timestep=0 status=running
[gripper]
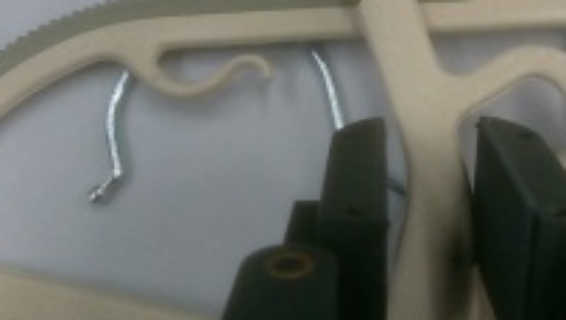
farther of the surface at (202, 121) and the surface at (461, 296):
The surface at (202, 121).
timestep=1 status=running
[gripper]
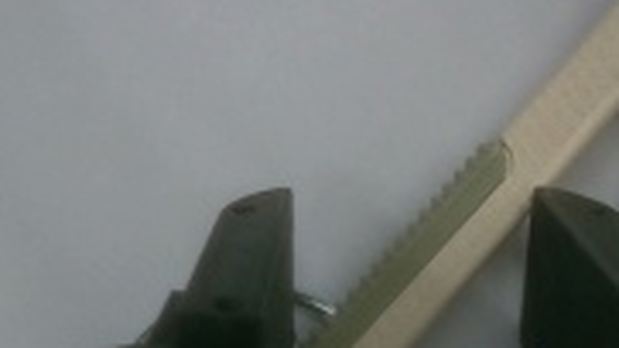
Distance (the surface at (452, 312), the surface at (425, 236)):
1.2 centimetres.
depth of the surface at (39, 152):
13.0 centimetres.
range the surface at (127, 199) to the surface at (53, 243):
1.5 centimetres.
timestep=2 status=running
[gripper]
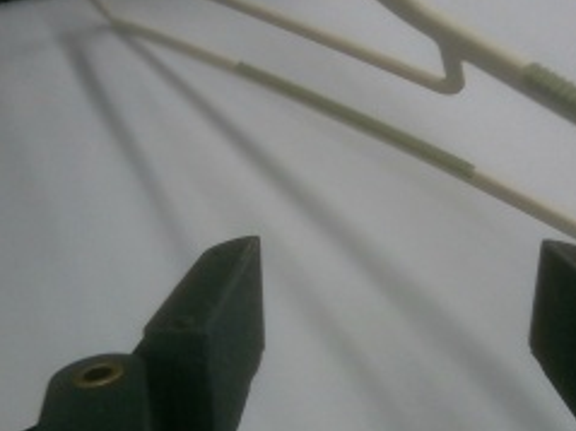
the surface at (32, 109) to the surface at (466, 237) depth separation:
4.7 centimetres.
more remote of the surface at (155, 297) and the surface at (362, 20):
The surface at (362, 20).
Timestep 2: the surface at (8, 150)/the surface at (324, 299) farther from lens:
The surface at (8, 150).
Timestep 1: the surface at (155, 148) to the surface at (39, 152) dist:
2.1 centimetres.
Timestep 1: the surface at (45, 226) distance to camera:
12.6 centimetres.
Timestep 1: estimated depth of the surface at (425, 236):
11.3 centimetres.
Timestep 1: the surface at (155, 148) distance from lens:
12.7 centimetres.
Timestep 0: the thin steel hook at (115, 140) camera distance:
13.1 centimetres.
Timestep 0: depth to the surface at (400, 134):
9.6 centimetres.
